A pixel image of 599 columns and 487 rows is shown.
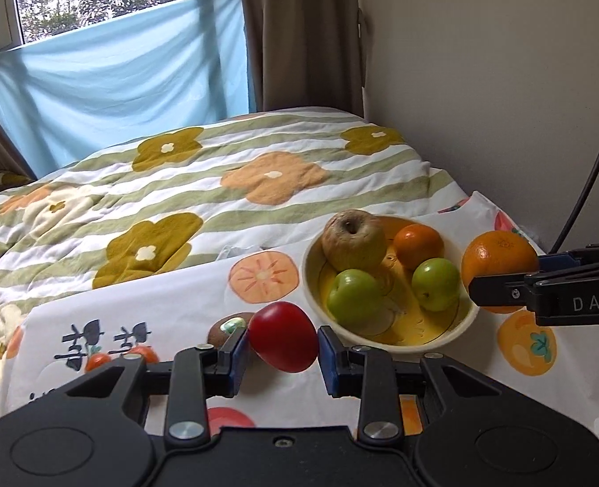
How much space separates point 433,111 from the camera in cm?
107.2

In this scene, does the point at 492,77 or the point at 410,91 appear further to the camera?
the point at 410,91

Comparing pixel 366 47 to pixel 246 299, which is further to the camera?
pixel 366 47

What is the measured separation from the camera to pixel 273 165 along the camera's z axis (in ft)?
3.17

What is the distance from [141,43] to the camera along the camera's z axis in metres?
1.17

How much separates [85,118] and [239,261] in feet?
4.59

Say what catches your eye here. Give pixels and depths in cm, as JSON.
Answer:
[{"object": "brownish apple", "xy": [354, 239], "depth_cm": 33.8}, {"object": "smooth red fruit", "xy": [282, 336], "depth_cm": 13.5}, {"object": "white persimmon-print cloth", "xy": [183, 307], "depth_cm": 35.5}, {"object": "flowered quilt", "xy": [201, 183], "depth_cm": 91.1}, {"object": "wall", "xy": [489, 86], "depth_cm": 79.2}]

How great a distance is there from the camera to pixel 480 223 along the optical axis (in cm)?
44.7

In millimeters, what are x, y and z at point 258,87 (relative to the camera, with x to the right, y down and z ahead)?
(-185, -735, 1425)

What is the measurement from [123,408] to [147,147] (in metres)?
1.24

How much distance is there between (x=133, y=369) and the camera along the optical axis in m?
0.08

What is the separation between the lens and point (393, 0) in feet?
3.28

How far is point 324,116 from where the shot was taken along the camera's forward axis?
4.173 feet

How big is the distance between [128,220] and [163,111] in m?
0.84

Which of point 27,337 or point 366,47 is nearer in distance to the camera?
point 27,337

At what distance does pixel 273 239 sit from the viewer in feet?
2.35

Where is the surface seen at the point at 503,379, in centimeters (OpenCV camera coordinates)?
(20.9, 13.4, 26.8)

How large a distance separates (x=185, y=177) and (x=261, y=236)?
0.39 meters
